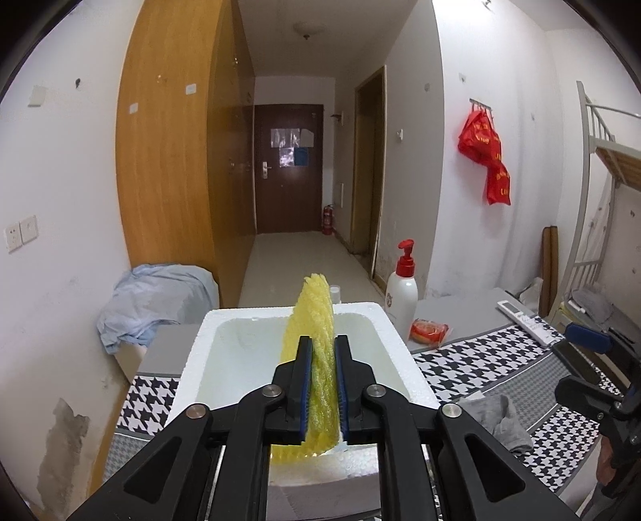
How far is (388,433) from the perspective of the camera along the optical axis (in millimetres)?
60

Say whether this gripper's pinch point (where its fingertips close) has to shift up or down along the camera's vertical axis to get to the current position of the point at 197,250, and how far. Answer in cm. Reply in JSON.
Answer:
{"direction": "up", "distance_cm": 19.2}

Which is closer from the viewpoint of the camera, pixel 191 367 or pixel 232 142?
pixel 191 367

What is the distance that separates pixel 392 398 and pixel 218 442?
6.0 cm

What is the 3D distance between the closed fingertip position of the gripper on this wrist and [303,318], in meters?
0.017

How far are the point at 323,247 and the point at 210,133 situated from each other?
2.269m

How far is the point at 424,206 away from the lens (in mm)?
1421

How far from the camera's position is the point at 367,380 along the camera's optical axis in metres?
0.087

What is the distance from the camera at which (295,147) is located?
130.26 inches

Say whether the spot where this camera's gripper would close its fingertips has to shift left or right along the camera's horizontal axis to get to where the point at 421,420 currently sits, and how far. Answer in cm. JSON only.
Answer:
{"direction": "right", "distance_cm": 3.3}

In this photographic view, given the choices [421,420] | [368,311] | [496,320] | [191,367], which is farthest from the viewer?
[496,320]

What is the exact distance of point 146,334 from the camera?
83.8 centimetres

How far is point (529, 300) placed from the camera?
1545 mm

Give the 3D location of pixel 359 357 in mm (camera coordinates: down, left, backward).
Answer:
(78, -37, -234)

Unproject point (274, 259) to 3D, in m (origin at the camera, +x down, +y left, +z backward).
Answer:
(-0.225, 0.554, -2.820)

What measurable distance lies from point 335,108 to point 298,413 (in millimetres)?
3983

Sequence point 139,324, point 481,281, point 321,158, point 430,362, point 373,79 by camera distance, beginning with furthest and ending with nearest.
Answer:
1. point 321,158
2. point 373,79
3. point 481,281
4. point 139,324
5. point 430,362

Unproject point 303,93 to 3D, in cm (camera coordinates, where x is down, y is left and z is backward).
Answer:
(-277.9, 29.2, -294.0)

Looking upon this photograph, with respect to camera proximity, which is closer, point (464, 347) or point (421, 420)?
point (421, 420)

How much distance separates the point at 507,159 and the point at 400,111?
0.858 meters

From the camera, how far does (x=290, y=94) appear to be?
2920 millimetres

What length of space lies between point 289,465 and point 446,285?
1657 millimetres

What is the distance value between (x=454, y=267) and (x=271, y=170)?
9.710 feet

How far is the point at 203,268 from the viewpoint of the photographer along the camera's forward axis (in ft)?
4.248

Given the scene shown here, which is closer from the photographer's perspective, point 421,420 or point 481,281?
point 421,420

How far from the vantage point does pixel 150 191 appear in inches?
40.88

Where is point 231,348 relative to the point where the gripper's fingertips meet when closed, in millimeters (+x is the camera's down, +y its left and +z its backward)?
(36, 91, -98)
